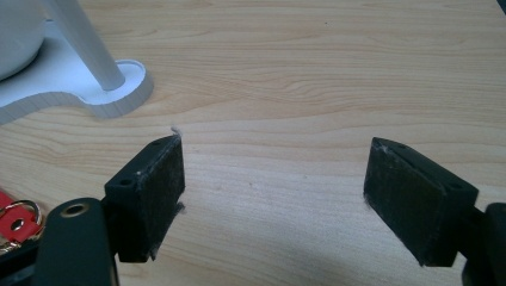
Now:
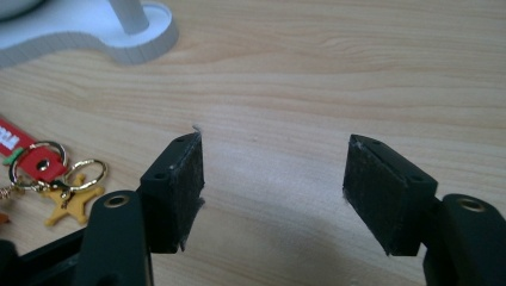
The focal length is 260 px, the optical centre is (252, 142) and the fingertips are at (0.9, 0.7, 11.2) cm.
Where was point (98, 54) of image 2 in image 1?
[79, 110]
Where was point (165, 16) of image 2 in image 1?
[139, 70]
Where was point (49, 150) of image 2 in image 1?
[24, 209]
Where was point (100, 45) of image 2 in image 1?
[80, 102]
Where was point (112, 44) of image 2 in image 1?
[90, 101]
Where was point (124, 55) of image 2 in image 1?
[101, 110]
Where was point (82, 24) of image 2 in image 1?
[64, 84]
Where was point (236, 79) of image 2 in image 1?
[204, 128]
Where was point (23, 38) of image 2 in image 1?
[10, 99]
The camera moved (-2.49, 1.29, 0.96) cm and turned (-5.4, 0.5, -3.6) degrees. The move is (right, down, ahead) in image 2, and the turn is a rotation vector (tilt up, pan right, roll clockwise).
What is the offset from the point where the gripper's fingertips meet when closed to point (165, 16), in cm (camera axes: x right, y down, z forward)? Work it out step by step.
Match in image 1: (139, 70)
Lens distortion: small
Without the rotation = (139, 70) rotated by (5.4, -0.5, 3.6) degrees = (138, 35)
Parallax in x = 138 − 165 = -27 px
Pixels from centre = 138 − 252 = -114 px
Depth = (focal length × move right − pixels from centre × move ahead) ÷ parallax = (260 × (-2.49) − (-114) × 0.96) ÷ (-27) = (-647.4 − (-109.44)) ÷ (-27) = -537.96 ÷ (-27) = 19.9 cm
Right of the camera ≈ -6.7 cm
Down from the camera ≈ -9.8 cm
Offset = (right, down, depth) − fingertips = (-6.7, -9.8, 19.9) − (0.9, 0.7, 11.2) = (-7.6, -10.5, 8.7) cm
Between the fingers? no
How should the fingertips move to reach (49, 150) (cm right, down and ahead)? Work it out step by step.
Match in image 1: (24, 209)
Lens distortion: small
Without the rotation = (24, 209) rotated by (5.4, -0.5, 3.6) degrees = (21, 170)
Parallax in x = 21 − 49 = -28 px
Pixels from centre = 21 − 252 = -231 px
Depth = (focal length × move right − pixels from centre × move ahead) ÷ parallax = (260 × (-2.49) − (-231) × 0.96) ÷ (-28) = (-647.4 − (-221.76)) ÷ (-28) = -425.64 ÷ (-28) = 15.2 cm
Right of the camera = (x − centre x) × depth ÷ focal length = (49 − 252) × 15.2 ÷ 260 = -11.9 cm
Down from the camera = (y − centre y) × depth ÷ focal length = (150 − 142) × 15.2 ÷ 260 = 0.5 cm
Offset = (right, down, depth) − fingertips = (-11.9, 0.5, 15.2) − (0.9, 0.7, 11.2) = (-12.8, -0.2, 4.0) cm
Between the fingers? no
